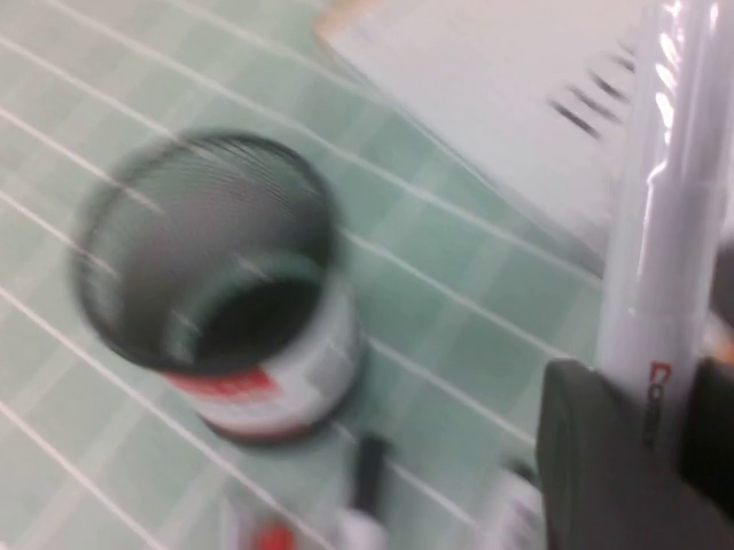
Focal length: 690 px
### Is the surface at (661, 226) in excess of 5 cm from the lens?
Yes

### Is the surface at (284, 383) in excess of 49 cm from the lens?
No

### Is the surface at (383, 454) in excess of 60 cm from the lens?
No

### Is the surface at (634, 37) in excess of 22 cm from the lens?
Yes

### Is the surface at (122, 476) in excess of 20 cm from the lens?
Yes

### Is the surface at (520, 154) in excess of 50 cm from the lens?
No

